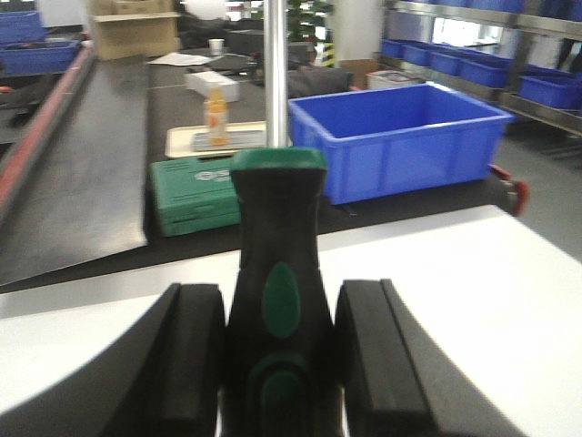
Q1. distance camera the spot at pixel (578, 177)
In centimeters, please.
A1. Around 286.3 cm

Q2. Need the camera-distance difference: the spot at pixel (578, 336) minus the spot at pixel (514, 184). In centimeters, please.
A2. Around -40.9 cm

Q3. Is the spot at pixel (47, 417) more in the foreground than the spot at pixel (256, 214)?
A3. Yep

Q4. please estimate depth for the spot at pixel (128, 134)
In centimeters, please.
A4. Around 145.1 cm

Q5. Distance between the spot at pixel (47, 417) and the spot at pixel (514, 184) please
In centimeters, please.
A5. Around 126.1 cm

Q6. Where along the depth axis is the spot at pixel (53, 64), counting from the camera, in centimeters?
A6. Around 280.9 cm

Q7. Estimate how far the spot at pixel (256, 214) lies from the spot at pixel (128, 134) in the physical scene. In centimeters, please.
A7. Around 144.5 cm

